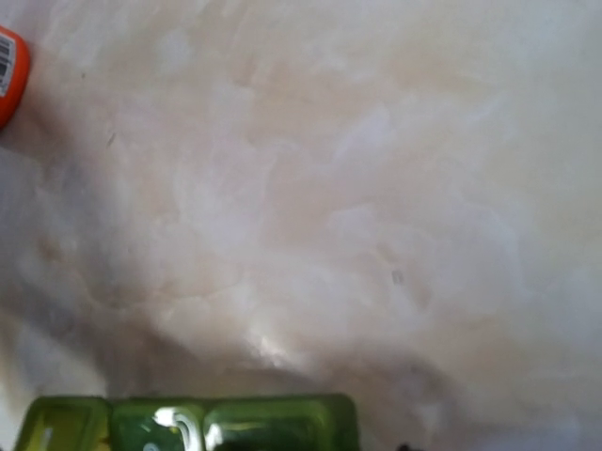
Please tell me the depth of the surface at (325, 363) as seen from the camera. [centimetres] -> 11.4
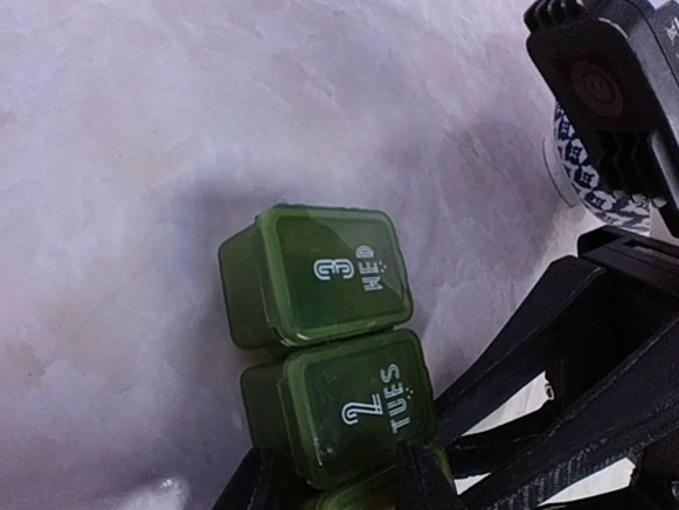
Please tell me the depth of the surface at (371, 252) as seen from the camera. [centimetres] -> 11.3
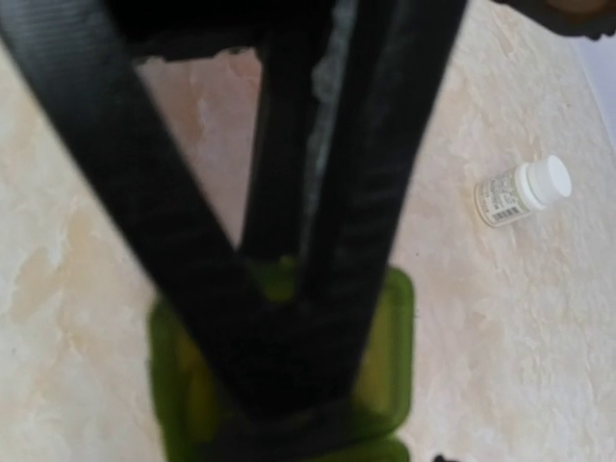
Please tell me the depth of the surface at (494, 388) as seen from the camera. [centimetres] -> 28.9
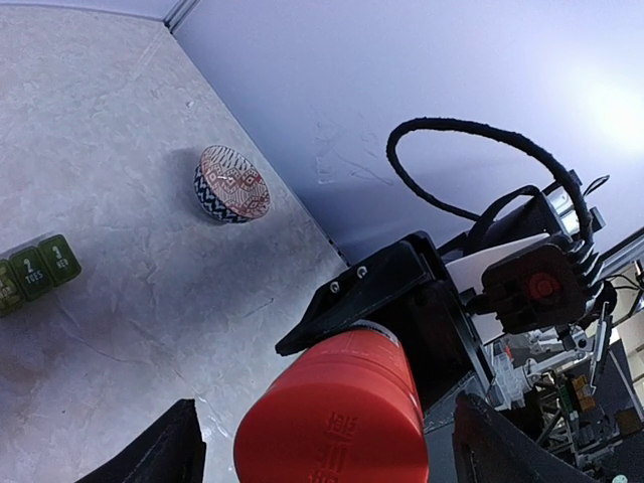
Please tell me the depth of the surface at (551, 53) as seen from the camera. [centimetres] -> 50.1
